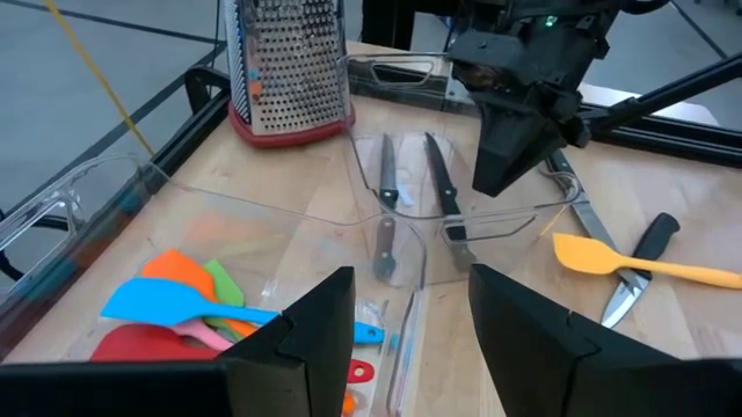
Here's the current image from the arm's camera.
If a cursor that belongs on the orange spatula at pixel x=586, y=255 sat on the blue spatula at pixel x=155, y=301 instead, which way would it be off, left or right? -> left
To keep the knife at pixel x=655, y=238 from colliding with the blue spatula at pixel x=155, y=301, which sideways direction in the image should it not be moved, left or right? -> left
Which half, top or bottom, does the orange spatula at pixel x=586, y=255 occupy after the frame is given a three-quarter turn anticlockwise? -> bottom
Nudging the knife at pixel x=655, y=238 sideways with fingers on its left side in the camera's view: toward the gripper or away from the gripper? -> away from the gripper
